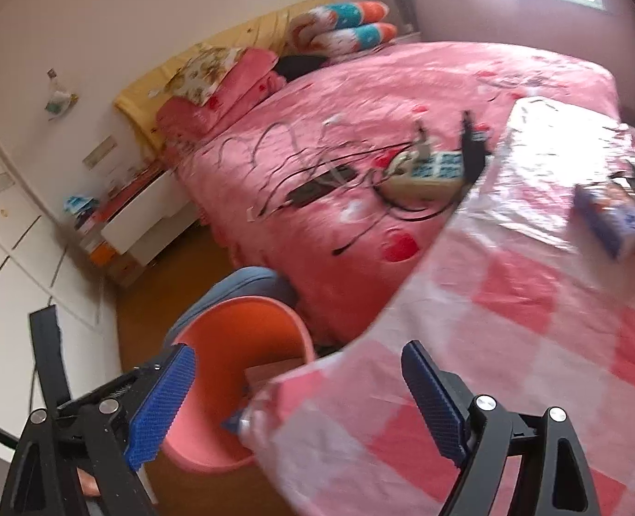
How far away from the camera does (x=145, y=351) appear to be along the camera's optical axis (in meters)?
1.105

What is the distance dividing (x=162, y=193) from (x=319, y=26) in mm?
1431

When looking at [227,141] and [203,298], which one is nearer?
[203,298]

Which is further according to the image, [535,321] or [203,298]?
[203,298]

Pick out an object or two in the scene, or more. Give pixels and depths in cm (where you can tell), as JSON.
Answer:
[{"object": "small blue-white carton", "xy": [613, 223]}, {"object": "checked tablecloth", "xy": [530, 333], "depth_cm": 13.2}, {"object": "power strip", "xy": [428, 177], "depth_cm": 38.4}]

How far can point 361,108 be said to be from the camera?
0.764 metres

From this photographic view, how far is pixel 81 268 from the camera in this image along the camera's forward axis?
1.338 metres

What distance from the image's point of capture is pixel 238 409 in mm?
386

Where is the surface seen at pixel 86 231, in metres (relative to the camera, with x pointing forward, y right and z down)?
(1.263, -1.351, -0.177)

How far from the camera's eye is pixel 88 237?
1.269 meters

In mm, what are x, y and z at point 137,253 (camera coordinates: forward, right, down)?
(1431, -1049, -35)

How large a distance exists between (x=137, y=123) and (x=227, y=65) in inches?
27.70

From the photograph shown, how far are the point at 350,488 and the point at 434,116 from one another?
70.5 cm

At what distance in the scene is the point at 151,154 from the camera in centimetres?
152.7

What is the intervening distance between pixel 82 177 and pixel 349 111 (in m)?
1.716

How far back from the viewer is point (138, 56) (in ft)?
4.006

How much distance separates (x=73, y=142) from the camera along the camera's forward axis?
3.961 ft

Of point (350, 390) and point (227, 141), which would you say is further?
point (227, 141)
